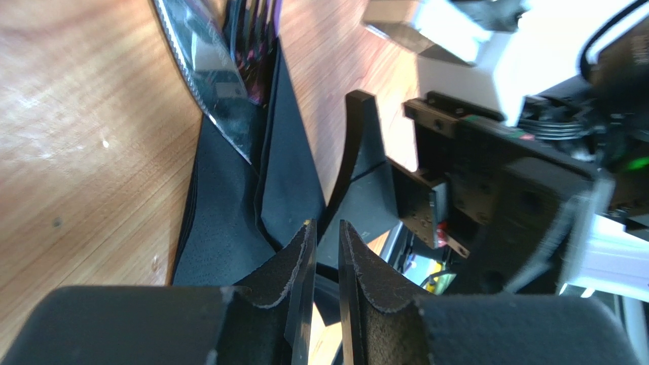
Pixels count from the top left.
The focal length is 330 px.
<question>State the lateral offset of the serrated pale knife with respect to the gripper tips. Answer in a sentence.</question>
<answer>The lateral shift required before the jaws line up with the serrated pale knife is 45mm to the left.</answer>
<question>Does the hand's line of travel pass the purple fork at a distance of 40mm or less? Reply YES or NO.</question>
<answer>NO.</answer>
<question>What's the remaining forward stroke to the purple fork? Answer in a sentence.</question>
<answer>Only counting the approach direction, the purple fork is forward of the fingertip plane by 57mm.</answer>
